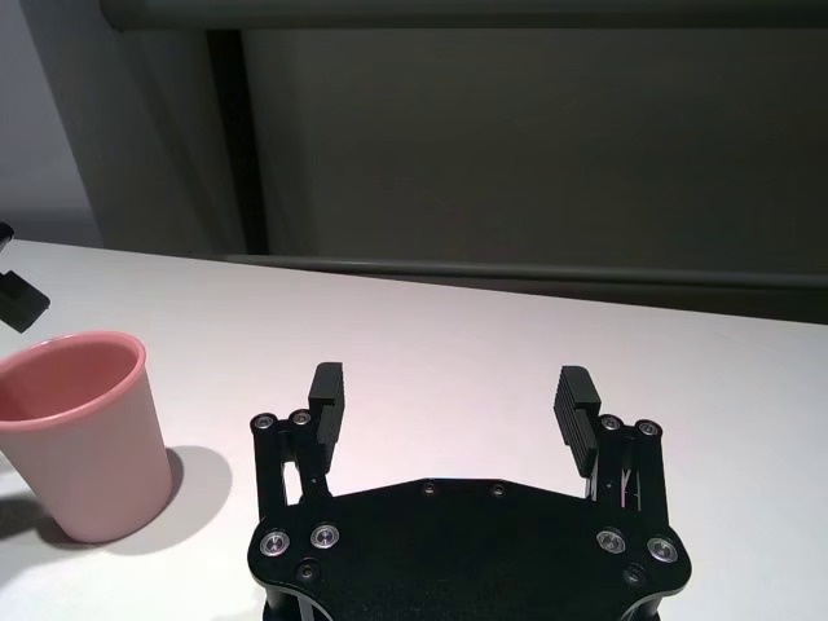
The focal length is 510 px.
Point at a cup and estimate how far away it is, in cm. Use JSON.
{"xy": [82, 434], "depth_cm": 20.9}
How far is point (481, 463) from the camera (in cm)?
28.6
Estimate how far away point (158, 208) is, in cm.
73.5
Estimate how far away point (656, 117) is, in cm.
81.1
